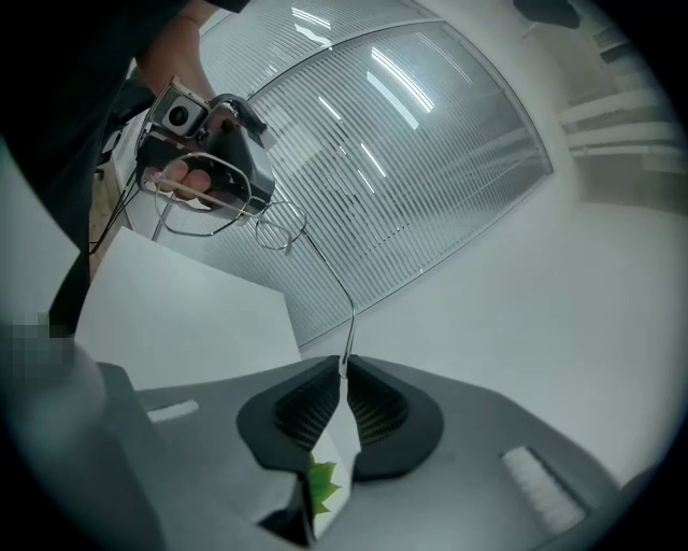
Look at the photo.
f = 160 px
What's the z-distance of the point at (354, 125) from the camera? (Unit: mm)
493mm.
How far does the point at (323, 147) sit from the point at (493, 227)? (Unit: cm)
78.0cm.
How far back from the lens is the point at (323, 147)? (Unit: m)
0.526m.
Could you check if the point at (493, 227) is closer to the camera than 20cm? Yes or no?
No.
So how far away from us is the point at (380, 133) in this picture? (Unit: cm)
50.4cm.
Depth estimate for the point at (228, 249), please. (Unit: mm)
613mm.
